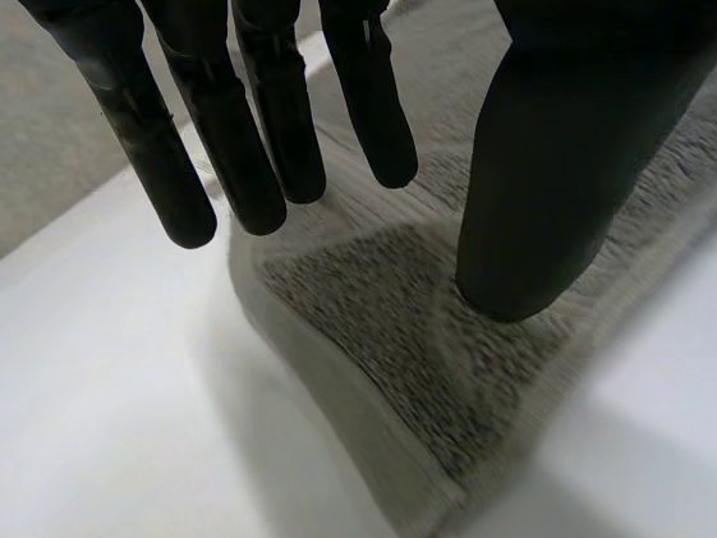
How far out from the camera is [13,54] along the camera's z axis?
54.0cm

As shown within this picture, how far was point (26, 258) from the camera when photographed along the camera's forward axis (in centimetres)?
53.1

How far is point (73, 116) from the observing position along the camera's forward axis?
23.17 inches

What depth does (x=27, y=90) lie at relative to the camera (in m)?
0.56

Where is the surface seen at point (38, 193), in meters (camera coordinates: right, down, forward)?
(-0.388, -0.092, 0.596)

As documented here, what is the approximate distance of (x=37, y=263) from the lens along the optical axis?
0.49 m

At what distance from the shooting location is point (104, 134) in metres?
0.61

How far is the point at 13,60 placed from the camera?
1.777 feet

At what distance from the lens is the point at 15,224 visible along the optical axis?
0.59 m

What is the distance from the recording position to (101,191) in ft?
1.97
